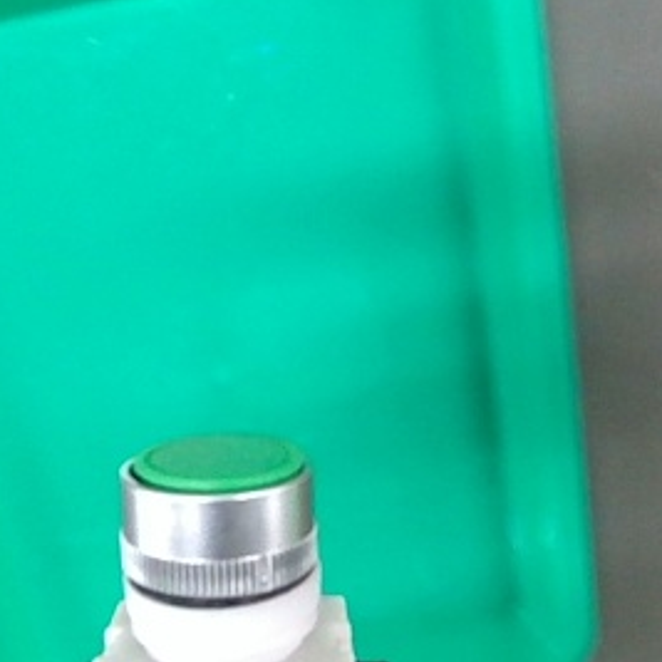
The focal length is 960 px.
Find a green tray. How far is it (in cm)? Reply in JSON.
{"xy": [132, 177], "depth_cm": 35.6}
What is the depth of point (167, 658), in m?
0.129
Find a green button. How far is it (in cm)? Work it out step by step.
Pixel: (204, 462)
Opposite edges: (135, 463), (306, 463)
Size in the image = 306 - 135 = 171 px
Real size ≈ 2.4 cm
Distance from the camera = focal length × real size / size in the image = 960 × 2.4 / 171 = 13.5 cm
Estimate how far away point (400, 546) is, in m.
0.417
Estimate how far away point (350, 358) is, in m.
0.384
